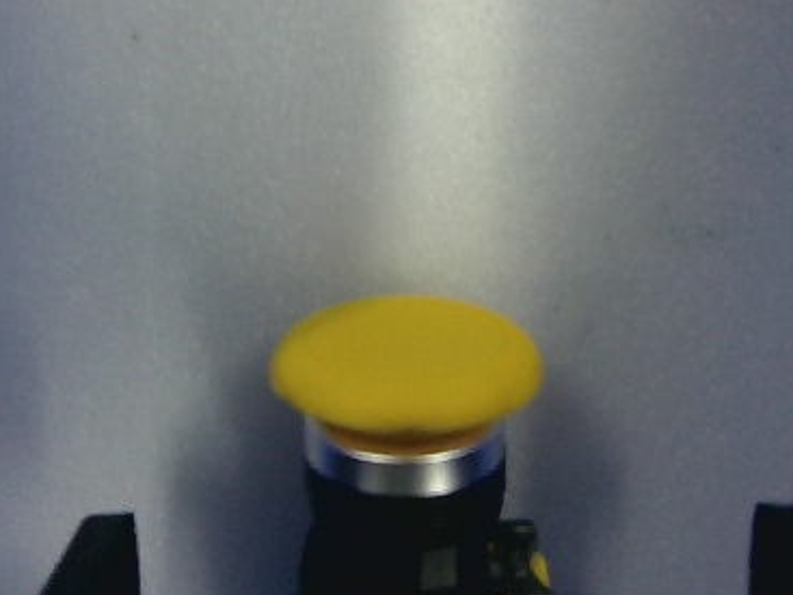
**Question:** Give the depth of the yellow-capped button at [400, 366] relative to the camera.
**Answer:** 14.7 cm.

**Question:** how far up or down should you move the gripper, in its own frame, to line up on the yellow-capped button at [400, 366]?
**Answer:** 3.0 cm up.

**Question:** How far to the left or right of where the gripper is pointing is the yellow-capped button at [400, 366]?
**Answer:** 0.7 cm to the left.

